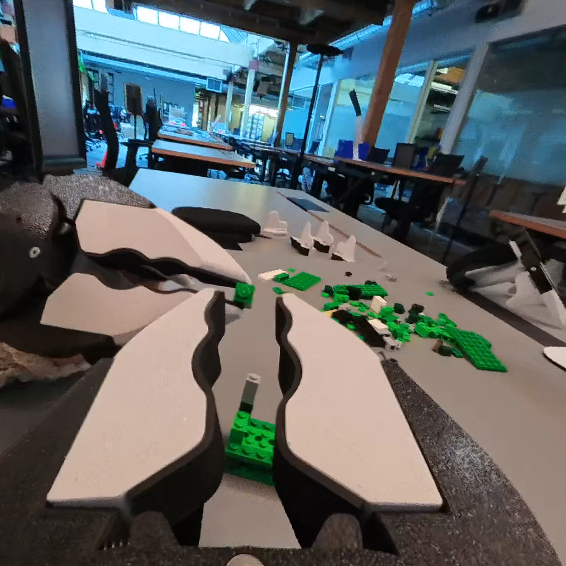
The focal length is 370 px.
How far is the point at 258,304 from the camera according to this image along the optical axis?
1.405 feet

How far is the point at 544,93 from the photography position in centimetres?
484.0

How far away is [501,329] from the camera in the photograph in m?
0.507

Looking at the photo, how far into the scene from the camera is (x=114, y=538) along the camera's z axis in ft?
0.177

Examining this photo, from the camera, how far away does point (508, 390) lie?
356 millimetres

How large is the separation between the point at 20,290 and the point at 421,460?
0.583ft

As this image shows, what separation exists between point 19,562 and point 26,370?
22.1 cm

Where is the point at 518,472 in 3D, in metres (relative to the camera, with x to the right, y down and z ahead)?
(0.158, 0.131, 0.252)

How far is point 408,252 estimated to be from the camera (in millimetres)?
990

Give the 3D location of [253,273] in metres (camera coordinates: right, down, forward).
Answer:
(-0.045, -0.008, 0.521)

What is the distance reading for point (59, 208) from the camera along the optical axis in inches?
6.97

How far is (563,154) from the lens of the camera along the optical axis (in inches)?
179.37

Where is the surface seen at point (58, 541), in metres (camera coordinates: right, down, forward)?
(-0.034, 0.040, 0.049)

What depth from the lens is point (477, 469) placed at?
0.224 ft
